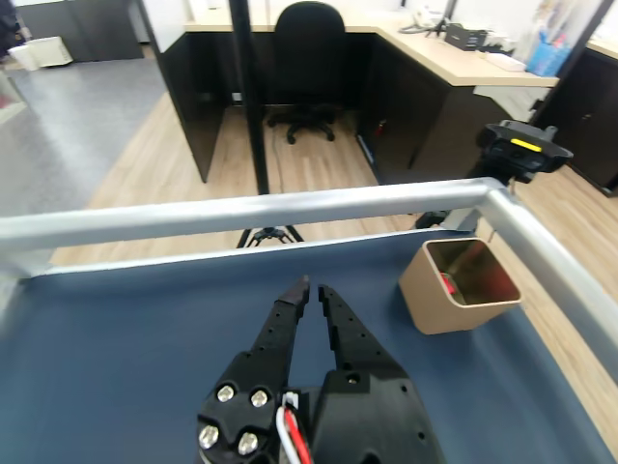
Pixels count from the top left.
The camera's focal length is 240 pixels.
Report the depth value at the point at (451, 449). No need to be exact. Somewhere near 25cm.
